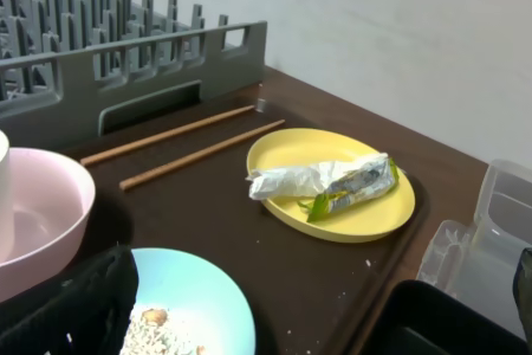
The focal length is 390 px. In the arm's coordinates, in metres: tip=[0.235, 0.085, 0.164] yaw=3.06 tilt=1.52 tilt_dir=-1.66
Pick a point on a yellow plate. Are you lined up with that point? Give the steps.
Yellow plate: pixel (293, 147)
Spot straight below the gripper: below the picture
Gap right in the picture ≈ -0.004 m
Gap up in the picture ≈ 0.344 m
Picture right, in the arm's axes = (cos(yaw), sin(yaw)) = (cos(3.06), sin(3.06)) = (-0.997, 0.082)
Picture up, in the arm's axes = (-sin(yaw), cos(yaw)) = (-0.082, -0.997)
Move = gap right × picture right + gap up × picture up = -0.004 × (-0.997, 0.082) + 0.344 × (-0.082, -0.997) = (-0.024, -0.343) m
Target = tip + move = (0.235, 0.085) + (-0.024, -0.343) = (0.211, -0.258) m
Length of the move = √((-0.024)² + (-0.343)²) = 0.344 m
Lined up (within 0.02 m)? 0.344 ≥ 0.02, so no
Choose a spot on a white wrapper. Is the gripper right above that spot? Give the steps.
White wrapper: pixel (296, 181)
Spot straight below the gripper: below the picture
Gap right in the picture ≈ 0.002 m
Gap up in the picture ≈ 0.240 m
Picture right, in the arm's axes = (cos(yaw), sin(yaw)) = (cos(3.06), sin(3.06)) = (-0.997, 0.082)
Picture up, in the arm's axes = (-sin(yaw), cos(yaw)) = (-0.082, -0.997)
Move = gap right × picture right + gap up × picture up = 0.002 × (-0.997, 0.082) + 0.240 × (-0.082, -0.997) = (-0.022, -0.239) m
Target = tip + move = (0.235, 0.085) + (-0.022, -0.239) = (0.213, -0.154) m
Length of the move = √((-0.022)² + (-0.239)²) = 0.240 m
Lined up (within 0.02 m)? 0.240 ≥ 0.02, so no
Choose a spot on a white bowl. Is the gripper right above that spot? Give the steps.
White bowl: pixel (52, 182)
Spot straight below the gripper: below the picture
Gap right in the picture ≈ -0.181 m
Gap up in the picture ≈ 0.170 m
Picture right, in the arm's axes = (cos(yaw), sin(yaw)) = (cos(3.06), sin(3.06)) = (-0.997, 0.082)
Picture up, in the arm's axes = (-sin(yaw), cos(yaw)) = (-0.082, -0.997)
Move = gap right × picture right + gap up × picture up = -0.181 × (-0.997, 0.082) + 0.170 × (-0.082, -0.997) = (0.167, -0.184) m
Target = tip + move = (0.235, 0.085) + (0.167, -0.184) = (0.402, -0.099) m
Length of the move = √(0.167² + (-0.184)²) = 0.248 m
Lined up (within 0.02 m)? 0.248 ≥ 0.02, so no
